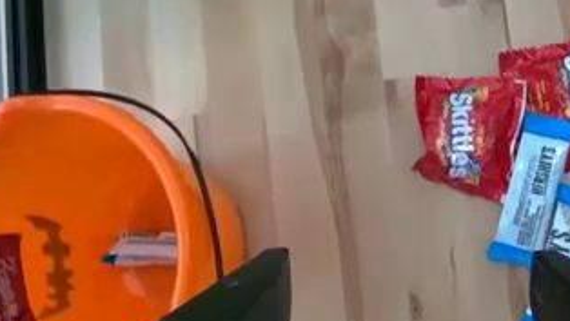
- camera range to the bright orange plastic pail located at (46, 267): 16 inches
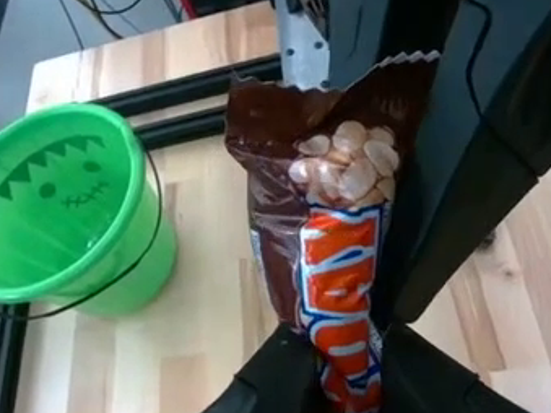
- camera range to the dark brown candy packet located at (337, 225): 3 inches
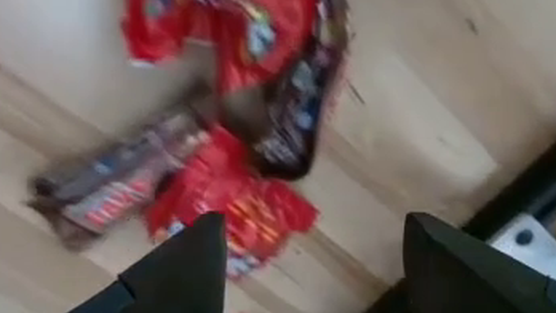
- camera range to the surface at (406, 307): 11 inches
